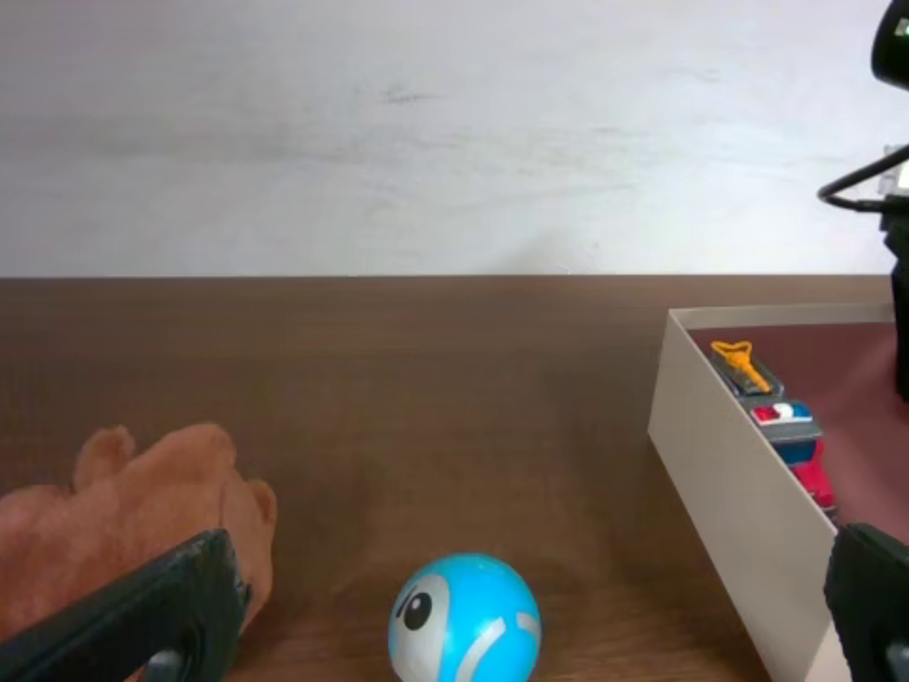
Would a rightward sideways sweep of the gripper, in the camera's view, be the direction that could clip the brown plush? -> no
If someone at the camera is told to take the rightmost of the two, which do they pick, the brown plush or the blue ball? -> the blue ball
